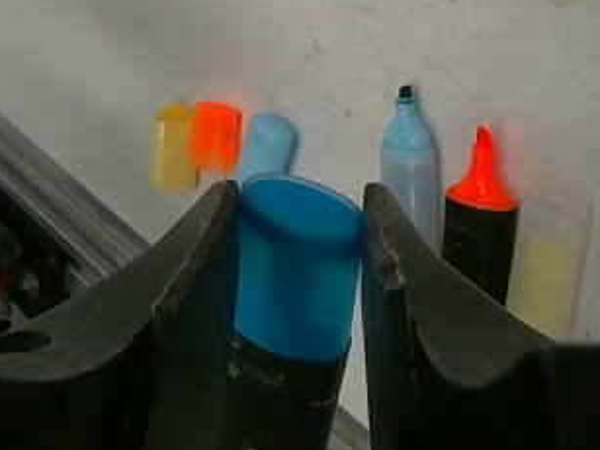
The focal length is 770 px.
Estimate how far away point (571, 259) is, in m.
0.27
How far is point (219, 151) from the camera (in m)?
0.38
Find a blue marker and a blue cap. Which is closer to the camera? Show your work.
Blue marker: at (407, 151), depth ≈ 29.6 cm
Blue cap: at (300, 227), depth ≈ 14.3 cm
Comparison: 14.3 < 29.6
Closer to the camera: blue cap
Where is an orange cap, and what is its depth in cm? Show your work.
Location: (215, 122)
Edge pixels: (213, 170), (219, 104)
Span in the image = √((219 - 213)² + (170 - 104)²) = 66 px
Actual span ≈ 3.3 cm
Depth = focal length × actual span / span in the image = 770 × 3.3 / 66 = 38.5 cm
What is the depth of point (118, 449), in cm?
5.9
